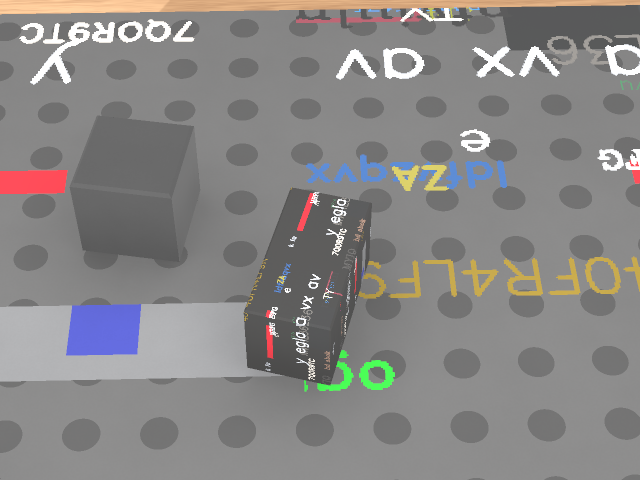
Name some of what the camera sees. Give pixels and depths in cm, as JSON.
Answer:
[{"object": "block", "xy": [136, 188], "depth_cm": 54.1}]

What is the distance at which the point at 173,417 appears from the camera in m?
0.519

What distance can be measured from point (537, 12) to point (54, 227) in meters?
0.279

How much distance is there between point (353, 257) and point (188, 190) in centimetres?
9.1

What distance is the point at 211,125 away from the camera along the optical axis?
2.061 feet

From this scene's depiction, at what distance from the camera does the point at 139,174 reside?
1.792 feet

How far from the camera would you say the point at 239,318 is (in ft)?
1.810

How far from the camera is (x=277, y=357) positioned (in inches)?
20.59

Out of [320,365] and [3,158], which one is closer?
[320,365]

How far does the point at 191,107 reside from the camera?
637mm

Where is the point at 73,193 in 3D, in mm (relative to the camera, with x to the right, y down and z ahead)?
(-104, -20, 546)

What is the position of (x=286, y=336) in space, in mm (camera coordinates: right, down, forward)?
(-13, 38, 511)

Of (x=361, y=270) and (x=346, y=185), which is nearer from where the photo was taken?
(x=361, y=270)

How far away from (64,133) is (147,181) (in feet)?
0.325

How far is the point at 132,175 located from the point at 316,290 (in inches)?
3.81

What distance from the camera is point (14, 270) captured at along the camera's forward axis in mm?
568

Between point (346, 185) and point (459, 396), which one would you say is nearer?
point (459, 396)

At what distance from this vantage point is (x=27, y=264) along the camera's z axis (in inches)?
22.47
